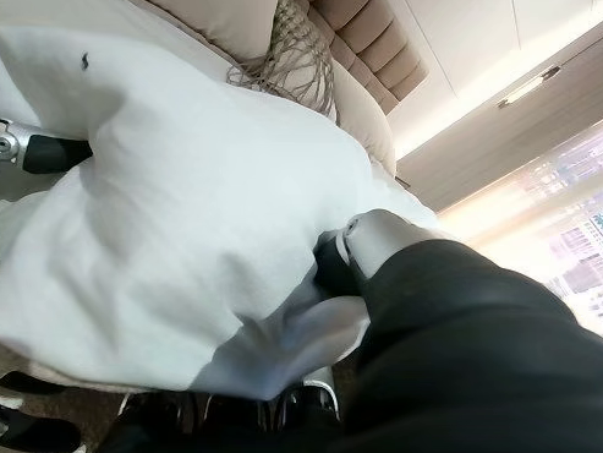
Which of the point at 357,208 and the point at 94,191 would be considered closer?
the point at 94,191

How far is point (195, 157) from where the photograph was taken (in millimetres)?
91

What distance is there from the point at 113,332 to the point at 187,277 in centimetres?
2.0

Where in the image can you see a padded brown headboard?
(355, 6)

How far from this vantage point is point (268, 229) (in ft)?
0.327

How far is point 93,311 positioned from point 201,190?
3.7 centimetres

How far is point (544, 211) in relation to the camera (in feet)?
7.071

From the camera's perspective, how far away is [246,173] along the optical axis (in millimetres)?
98

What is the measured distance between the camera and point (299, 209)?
0.107 m

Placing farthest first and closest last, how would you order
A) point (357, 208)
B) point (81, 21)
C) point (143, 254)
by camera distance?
point (81, 21), point (357, 208), point (143, 254)

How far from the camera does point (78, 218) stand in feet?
0.279

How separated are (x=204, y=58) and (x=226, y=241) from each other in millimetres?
900

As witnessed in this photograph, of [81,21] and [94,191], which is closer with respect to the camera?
[94,191]

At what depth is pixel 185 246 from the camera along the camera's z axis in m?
0.086

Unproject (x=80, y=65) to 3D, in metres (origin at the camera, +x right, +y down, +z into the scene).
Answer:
(-0.055, -0.040, 0.090)

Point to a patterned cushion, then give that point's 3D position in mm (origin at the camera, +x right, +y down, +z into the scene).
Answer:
(294, 49), at (-20, -525, 1128)

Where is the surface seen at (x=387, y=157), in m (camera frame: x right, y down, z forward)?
(0.382, -0.303, 1.693)

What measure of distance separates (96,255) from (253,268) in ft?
0.124

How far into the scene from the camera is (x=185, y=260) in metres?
0.086
